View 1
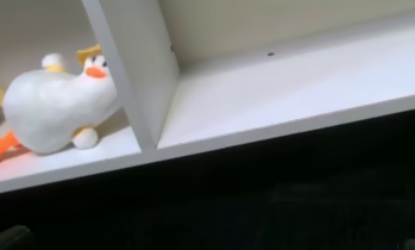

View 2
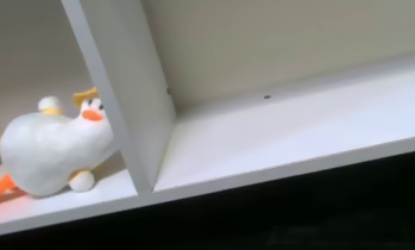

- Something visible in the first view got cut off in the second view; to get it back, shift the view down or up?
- down
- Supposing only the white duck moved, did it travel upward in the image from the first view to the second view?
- no
